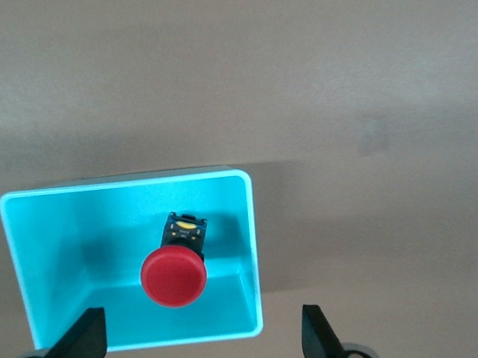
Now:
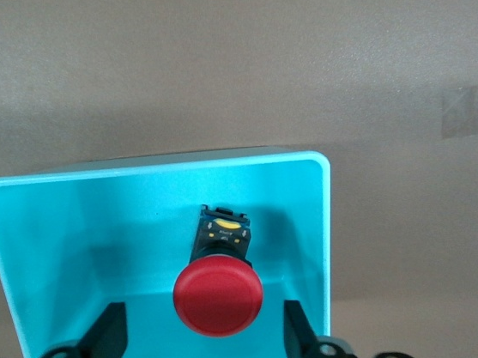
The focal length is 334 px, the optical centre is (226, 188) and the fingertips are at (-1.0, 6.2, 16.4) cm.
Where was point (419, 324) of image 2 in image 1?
[353, 308]
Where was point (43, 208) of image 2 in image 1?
[46, 214]
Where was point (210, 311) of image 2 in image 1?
[167, 287]
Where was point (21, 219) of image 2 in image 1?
[30, 222]
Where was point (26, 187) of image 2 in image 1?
[34, 198]
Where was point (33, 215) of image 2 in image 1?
[39, 219]
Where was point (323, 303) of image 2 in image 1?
[256, 287]
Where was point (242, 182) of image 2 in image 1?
[203, 193]
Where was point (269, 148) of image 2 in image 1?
[222, 166]
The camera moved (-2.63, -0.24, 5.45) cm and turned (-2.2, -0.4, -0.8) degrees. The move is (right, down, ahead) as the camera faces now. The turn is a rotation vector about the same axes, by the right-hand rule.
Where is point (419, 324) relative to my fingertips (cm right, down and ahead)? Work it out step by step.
Same point in image 1: (353, 308)
Lens distortion: small
Corrected for the turn = (353, 308) rotated by (2.2, 0.4, 0.8) degrees = (352, 296)
Shift in x = 352 - 419 = -67 px
Pixels from centre = 352 - 226 = 126 px
Depth = (focal length * move right - pixels from centre * move ahead) / shift = (334 * (-2.63) - 126 * 5.45) / (-67) = (-878.42 - 686.7) / (-67) = -1565.12 / (-67) = 23.4 cm
Right of the camera ~ 13.7 cm
Down from the camera ~ 9.6 cm
From the fingertips = (right, down, depth) - fingertips = (13.7, 9.6, 23.4) - (-1.0, 6.2, 16.4) = (14.7, 3.4, 7.0) cm
Is that point where the fingertips would close? no
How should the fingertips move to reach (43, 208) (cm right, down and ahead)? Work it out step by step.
Same point in image 1: (46, 214)
Lens distortion: small
Corrected for the turn = (46, 214) rotated by (2.2, 0.4, 0.8) degrees = (49, 199)
Shift in y = 199 - 208 = -9 px, too small to triangulate
Estimated depth ~ 16.8 cm
Right of the camera = (x - centre x) * depth / focal length = (43 - 226) * 16.8 / 334 = -9.2 cm
Down from the camera = (y - centre y) * depth / focal length = (208 - 188) * 16.8 / 334 = 1.0 cm
From the fingertips = (right, down, depth) - fingertips = (-9.2, 1.0, 16.8) - (-1.0, 6.2, 16.4) = (-8.2, -5.2, 0.4) cm
Is that point where the fingertips would close? no
